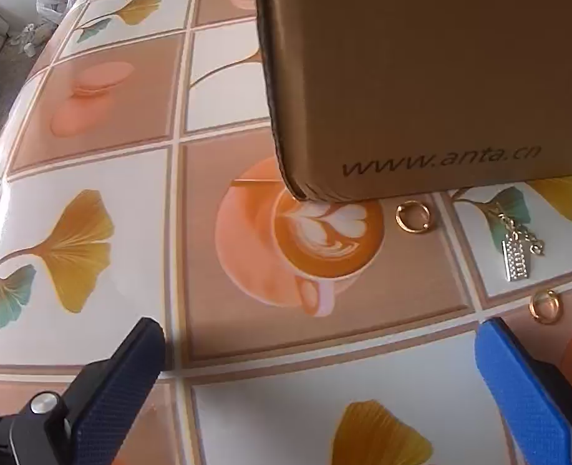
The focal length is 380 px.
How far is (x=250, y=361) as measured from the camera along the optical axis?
11.0cm

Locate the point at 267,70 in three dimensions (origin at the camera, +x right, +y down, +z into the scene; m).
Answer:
(-0.005, -0.037, 0.083)

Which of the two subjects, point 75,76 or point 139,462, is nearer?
point 139,462

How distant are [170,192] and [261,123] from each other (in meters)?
0.05

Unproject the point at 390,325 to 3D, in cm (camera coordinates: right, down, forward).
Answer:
(3.1, 2.9, 11.2)

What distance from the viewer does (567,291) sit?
0.11 m

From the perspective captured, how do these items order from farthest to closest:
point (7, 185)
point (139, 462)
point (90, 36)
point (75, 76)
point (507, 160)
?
point (90, 36) → point (75, 76) → point (7, 185) → point (507, 160) → point (139, 462)

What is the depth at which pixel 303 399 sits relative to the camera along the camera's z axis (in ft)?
0.34

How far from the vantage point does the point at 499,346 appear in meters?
0.09

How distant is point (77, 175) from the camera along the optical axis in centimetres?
15.1

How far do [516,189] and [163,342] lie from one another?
140mm

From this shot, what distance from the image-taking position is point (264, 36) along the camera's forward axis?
0.244 ft

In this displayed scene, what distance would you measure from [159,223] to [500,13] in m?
0.13

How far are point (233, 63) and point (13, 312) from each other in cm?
15.3

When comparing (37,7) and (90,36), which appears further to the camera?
(37,7)

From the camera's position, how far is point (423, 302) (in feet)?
0.37

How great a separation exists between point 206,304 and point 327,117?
0.07 m

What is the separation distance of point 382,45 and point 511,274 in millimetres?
88

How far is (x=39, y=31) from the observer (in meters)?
1.13

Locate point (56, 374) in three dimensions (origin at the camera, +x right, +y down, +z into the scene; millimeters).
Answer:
(-80, 49, 109)

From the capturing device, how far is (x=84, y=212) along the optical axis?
0.462ft

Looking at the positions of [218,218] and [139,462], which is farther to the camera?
[218,218]

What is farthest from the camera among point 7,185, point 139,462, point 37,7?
point 37,7
